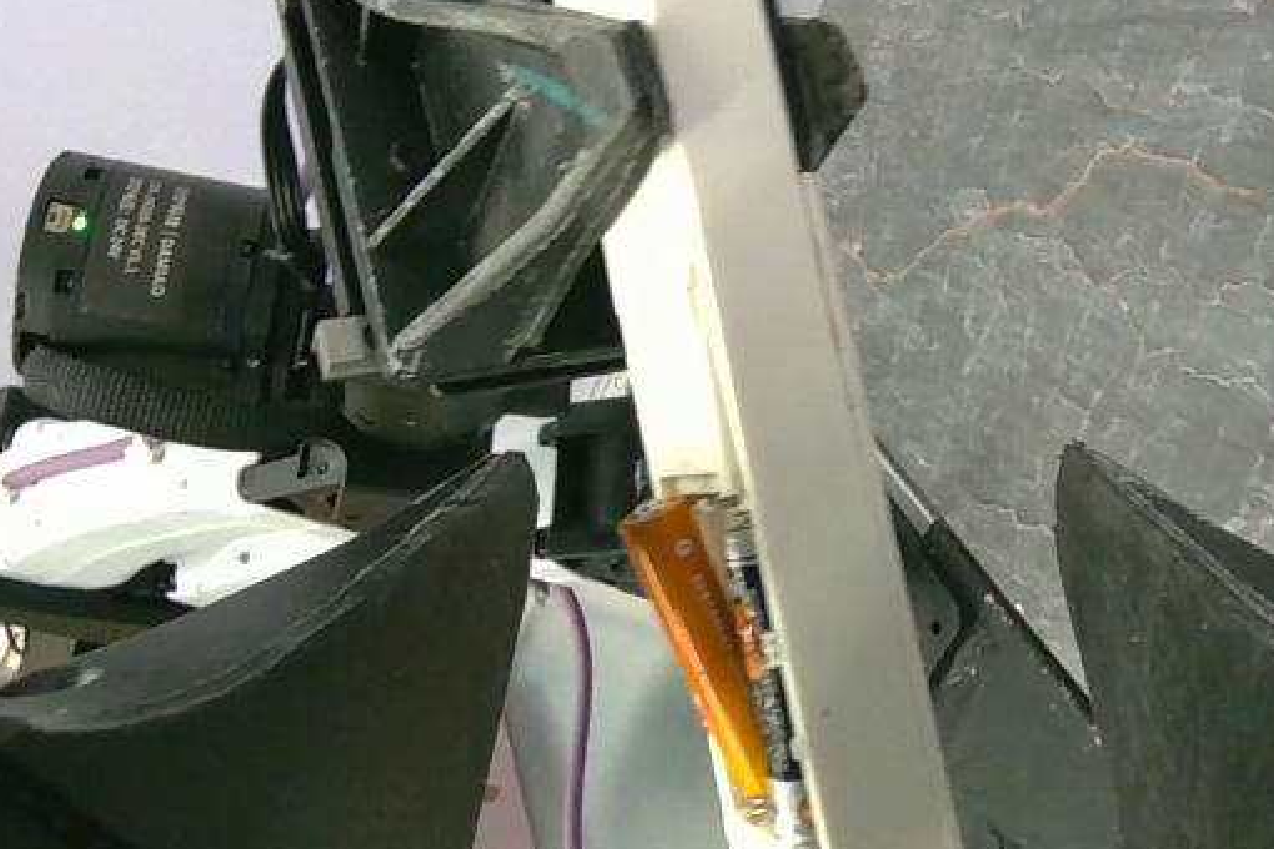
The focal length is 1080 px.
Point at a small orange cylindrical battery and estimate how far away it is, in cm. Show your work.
Location: (663, 533)
Endpoints: (650, 503), (766, 793)
Span in the image = sqrt((766 - 650)^2 + (793 - 503)^2) = 312 px
True span: about 4.3 cm
Distance = focal length * true span / span in the image = 1080 * 4.3 / 312 = 14.9 cm
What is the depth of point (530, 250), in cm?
15.9
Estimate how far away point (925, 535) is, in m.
0.484
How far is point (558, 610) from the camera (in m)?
0.778
